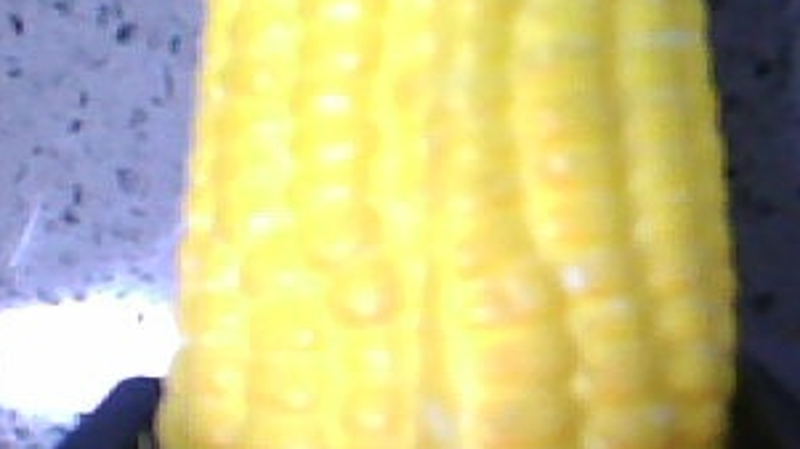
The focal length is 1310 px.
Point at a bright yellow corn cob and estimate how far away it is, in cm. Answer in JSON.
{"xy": [447, 410], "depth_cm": 8.4}
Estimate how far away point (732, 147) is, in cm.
12.9
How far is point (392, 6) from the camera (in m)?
0.090
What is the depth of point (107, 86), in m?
0.143
